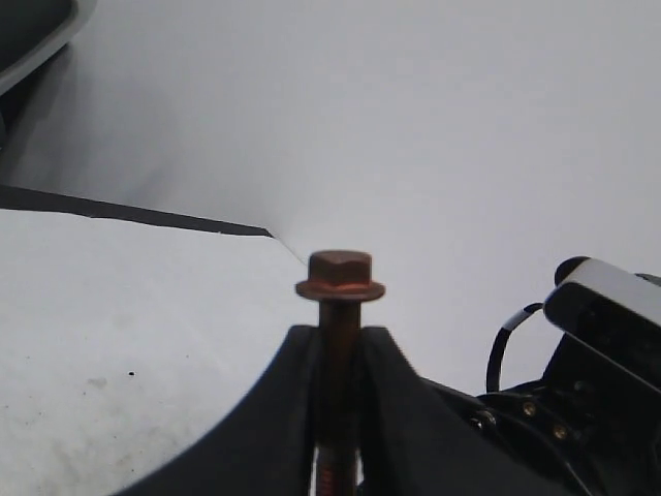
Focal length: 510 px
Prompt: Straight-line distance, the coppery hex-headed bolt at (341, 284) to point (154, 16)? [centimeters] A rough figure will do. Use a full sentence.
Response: The vector from the coppery hex-headed bolt at (341, 284) to point (154, 16) has a length of 121cm.

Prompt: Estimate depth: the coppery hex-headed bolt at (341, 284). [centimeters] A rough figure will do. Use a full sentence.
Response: The distance between the lens and the coppery hex-headed bolt at (341, 284) is 11cm.

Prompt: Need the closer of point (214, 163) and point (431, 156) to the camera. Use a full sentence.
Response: Between point (214, 163) and point (431, 156), the one more in the foreground is point (431, 156).

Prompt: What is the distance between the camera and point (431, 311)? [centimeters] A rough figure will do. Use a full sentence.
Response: Point (431, 311) appears at a camera distance of 76cm.

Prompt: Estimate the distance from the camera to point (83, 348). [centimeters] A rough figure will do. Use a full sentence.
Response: The photo places point (83, 348) at a depth of 40cm.

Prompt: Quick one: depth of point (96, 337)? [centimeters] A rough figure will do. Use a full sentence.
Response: From where the picture was taken, point (96, 337) is about 43cm away.

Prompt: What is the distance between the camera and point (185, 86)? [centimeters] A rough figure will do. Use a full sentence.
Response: Point (185, 86) lies at roughly 109cm from the camera.

